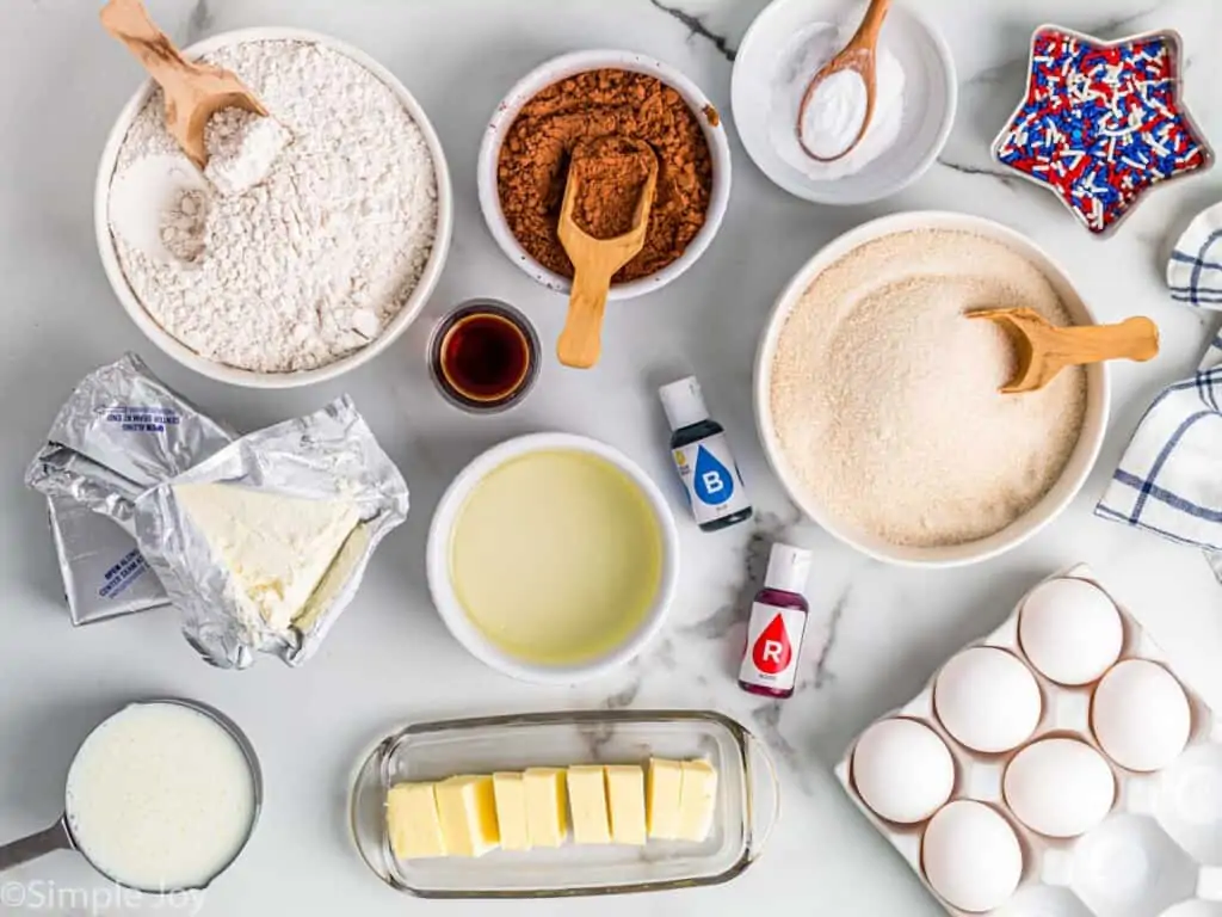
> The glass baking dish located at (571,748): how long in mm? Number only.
203
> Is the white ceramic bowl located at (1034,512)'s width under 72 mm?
no
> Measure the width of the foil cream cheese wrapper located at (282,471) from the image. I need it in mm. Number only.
114
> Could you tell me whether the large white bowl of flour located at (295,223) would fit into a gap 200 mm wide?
yes
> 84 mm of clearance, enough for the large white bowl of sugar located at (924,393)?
no
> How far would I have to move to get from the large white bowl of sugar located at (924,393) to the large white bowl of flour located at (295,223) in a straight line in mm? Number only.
281
